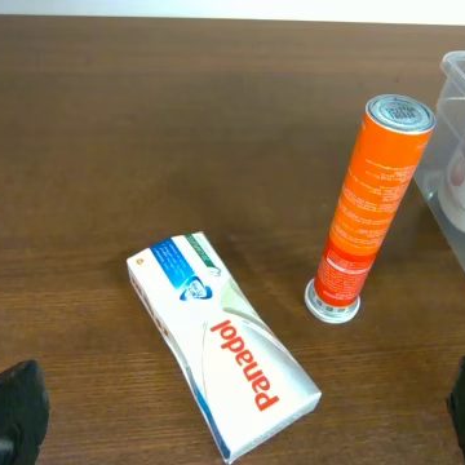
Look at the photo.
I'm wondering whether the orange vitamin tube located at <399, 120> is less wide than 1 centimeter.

No.

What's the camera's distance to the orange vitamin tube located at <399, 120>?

About 16 centimeters.

